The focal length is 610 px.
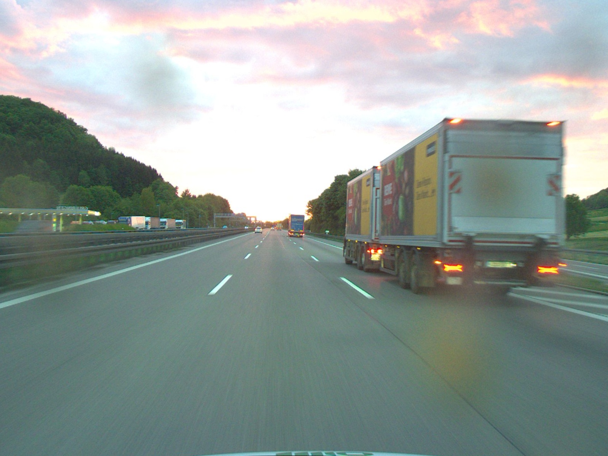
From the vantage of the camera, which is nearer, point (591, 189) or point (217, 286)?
point (591, 189)

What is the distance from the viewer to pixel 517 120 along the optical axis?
39.6 ft

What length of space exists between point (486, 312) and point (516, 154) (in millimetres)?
3054

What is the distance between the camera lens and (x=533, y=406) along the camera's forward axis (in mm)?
5580

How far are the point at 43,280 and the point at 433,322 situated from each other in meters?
11.7

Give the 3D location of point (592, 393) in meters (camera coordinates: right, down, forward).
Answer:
(2.83, 1.55, 6.09)

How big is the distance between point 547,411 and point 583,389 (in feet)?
3.49

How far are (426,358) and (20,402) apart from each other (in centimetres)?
465

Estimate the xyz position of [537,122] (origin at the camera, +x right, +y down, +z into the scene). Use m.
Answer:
(4.55, -1.97, 12.07)

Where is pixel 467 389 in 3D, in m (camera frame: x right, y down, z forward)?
(1.63, 1.53, 6.15)

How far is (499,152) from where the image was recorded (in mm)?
11900

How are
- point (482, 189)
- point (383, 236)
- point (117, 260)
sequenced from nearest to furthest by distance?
point (482, 189), point (383, 236), point (117, 260)

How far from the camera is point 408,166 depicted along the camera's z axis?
53.7 feet

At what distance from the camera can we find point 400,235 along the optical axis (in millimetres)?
17056

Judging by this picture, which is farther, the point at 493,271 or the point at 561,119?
the point at 493,271

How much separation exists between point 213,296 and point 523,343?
7765 mm

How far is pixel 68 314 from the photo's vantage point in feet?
36.5

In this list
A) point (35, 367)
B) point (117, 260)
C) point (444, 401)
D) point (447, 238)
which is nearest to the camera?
point (444, 401)

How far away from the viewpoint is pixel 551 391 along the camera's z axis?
612cm

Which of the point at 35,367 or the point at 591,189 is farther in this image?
the point at 591,189

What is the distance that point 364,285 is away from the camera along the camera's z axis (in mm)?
18347

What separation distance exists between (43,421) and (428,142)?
11.2m

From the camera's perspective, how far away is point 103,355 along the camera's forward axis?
756 cm
